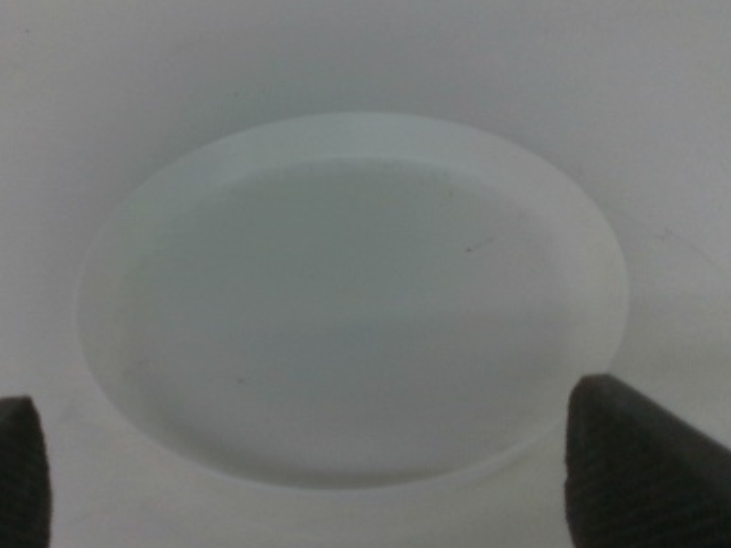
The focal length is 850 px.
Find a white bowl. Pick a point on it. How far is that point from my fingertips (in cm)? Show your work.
Where the fingertips would meet: pixel (314, 451), depth ≈ 11.9 cm
White bowl: pixel (354, 293), depth ≈ 30.7 cm
Forward = object depth - fingertip depth = 30.7 - 11.9 = 18.8 cm
Right of the fingertips ≈ 2.0 cm
Down from the fingertips ≈ -0.8 cm
Straight-line distance = √(forward² + right² + down²) = √(18.8² + 2.0² + (-0.8)²) = 18.9 cm
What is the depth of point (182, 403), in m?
0.274
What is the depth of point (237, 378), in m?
0.281
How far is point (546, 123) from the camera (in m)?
0.384
